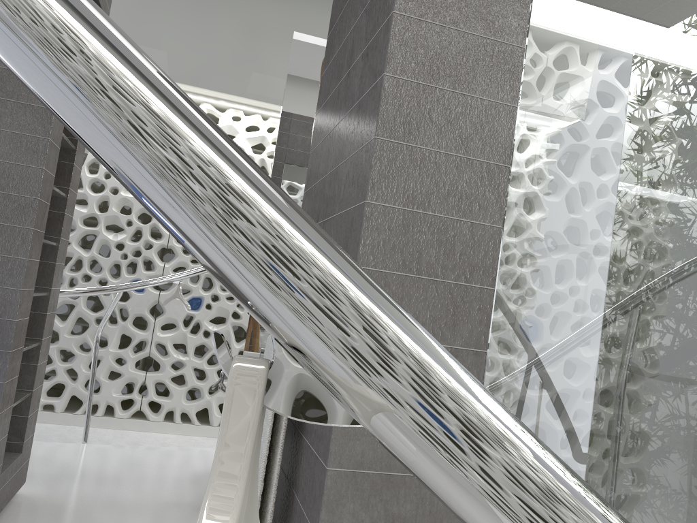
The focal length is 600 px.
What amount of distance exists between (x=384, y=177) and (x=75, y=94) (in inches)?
37.5

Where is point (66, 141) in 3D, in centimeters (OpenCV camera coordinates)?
(-142, -60, 303)

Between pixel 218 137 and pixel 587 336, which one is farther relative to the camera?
pixel 587 336

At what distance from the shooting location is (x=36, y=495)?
10.7ft

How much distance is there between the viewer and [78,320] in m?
5.88

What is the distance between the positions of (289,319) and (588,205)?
1.21 m

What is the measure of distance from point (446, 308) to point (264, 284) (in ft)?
3.25

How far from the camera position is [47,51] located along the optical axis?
1.00 ft

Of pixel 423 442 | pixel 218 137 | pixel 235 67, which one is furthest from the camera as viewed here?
pixel 235 67

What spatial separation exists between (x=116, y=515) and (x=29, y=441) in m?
0.62

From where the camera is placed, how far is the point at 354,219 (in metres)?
1.28

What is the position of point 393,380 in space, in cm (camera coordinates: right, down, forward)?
(2, 6, 29)

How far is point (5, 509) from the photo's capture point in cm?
301

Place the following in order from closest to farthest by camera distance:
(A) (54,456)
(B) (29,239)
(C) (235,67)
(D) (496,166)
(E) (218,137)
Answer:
(E) (218,137)
(D) (496,166)
(B) (29,239)
(A) (54,456)
(C) (235,67)

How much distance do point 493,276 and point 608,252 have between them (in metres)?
0.29

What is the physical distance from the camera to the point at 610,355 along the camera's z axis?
1.35m

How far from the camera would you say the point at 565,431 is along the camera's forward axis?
51.8 inches

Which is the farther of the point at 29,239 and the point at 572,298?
the point at 29,239

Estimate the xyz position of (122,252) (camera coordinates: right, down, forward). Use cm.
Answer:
(-205, -8, 550)

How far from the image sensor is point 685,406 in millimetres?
1399

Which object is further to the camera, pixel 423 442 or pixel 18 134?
pixel 18 134

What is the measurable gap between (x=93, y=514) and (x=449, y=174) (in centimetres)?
282

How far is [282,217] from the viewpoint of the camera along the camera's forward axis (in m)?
0.30
